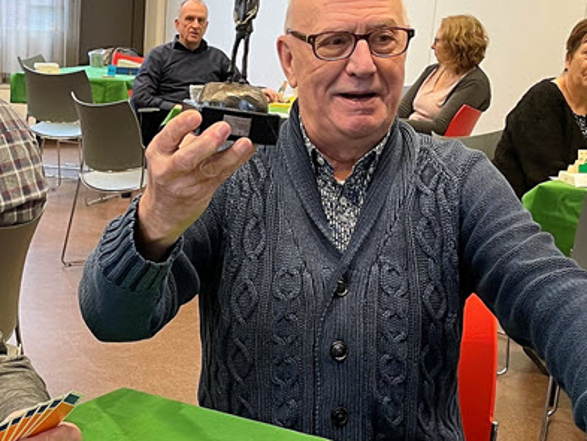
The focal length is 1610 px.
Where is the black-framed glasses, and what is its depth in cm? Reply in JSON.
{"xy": [348, 42], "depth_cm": 178.2}
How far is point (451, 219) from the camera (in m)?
1.822
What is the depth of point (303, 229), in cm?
185.1
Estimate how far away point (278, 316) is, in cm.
185.5
